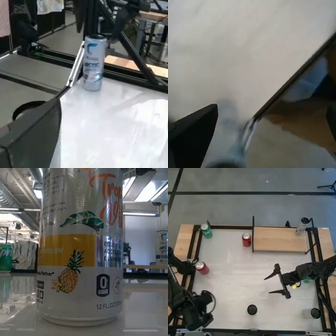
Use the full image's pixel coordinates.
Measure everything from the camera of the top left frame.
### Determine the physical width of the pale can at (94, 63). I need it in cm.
5.8 centimetres

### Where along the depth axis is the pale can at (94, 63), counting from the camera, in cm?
54.6 centimetres

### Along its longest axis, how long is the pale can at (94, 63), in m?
0.156 metres

